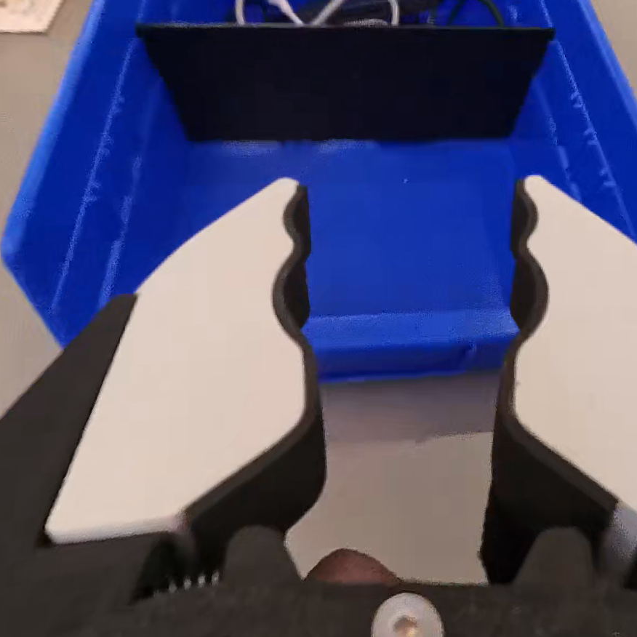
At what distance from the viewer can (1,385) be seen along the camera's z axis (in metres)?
0.28

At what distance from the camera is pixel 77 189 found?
0.722 ft

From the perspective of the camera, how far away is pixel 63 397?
8.4 centimetres

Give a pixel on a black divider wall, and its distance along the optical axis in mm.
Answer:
[345, 88], 285 mm

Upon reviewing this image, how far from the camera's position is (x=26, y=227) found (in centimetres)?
19.3

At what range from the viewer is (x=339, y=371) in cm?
23.8

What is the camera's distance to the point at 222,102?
29.9 centimetres

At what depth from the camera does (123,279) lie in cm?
25.1

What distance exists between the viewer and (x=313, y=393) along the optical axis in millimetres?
79

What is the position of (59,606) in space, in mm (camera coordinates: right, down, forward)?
(-23, 25, 64)
